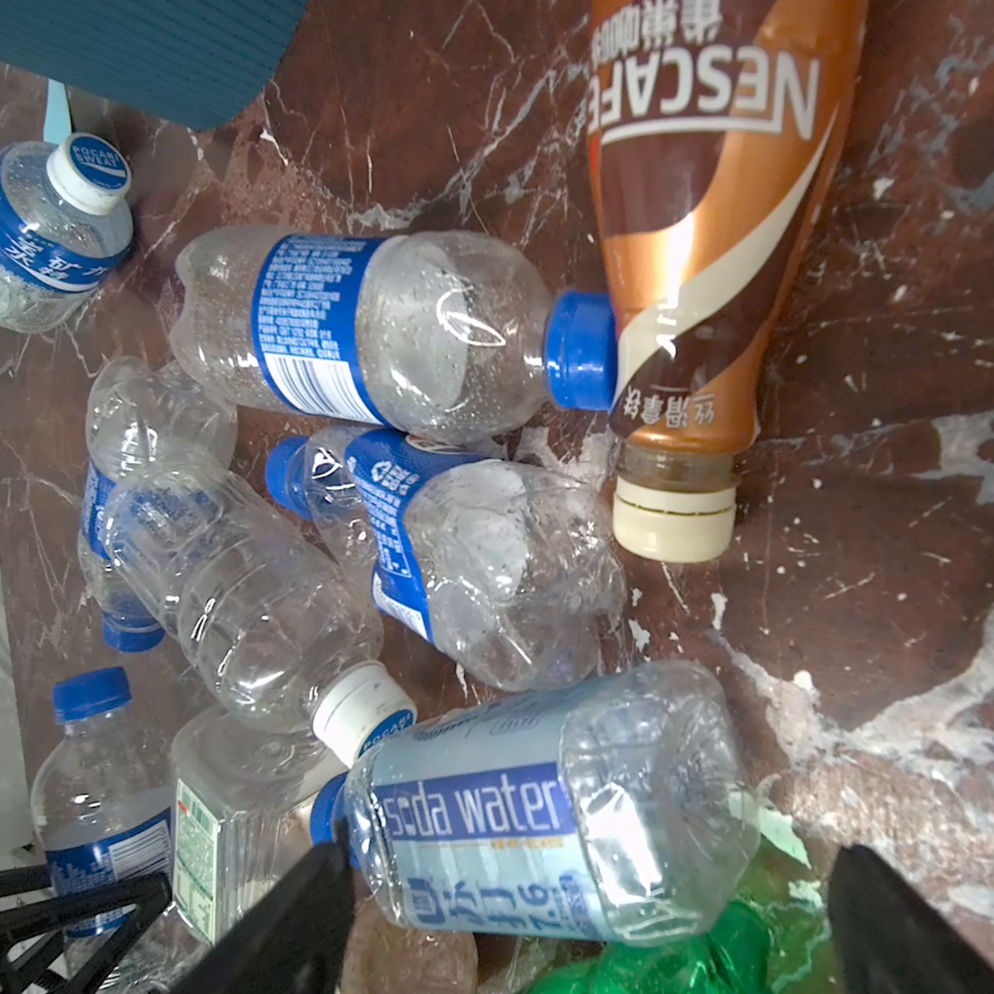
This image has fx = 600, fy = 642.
With x increasing toward the image's left edge, which of the brown bottle at (721, 90) or the blue-labelled bottle at (418, 331) has the smaller x?
Answer: the brown bottle
Would the NumPy slice img[:, :img.shape[1] // 2] include the white cap at (672, 528)?
Answer: no
To drag a selection box from the center of the white cap at (672, 528) to the center of the brown bottle at (721, 90) in top-origin pixel coordinates, would the y displacement be positive or negative?
Answer: negative
Were the photo printed and hung upside down on a wall, which of the white cap at (672, 528) or the blue-labelled bottle at (418, 331) would be seen nearer the ceiling?
Answer: the white cap
The blue-labelled bottle at (418, 331) is not as close as the white cap at (672, 528) to which side edge of the photo, right or left?
Answer: right
If someone denied that the blue-labelled bottle at (418, 331) is farther from the camera than the brown bottle at (721, 90), would they be right or wrong?
Answer: wrong
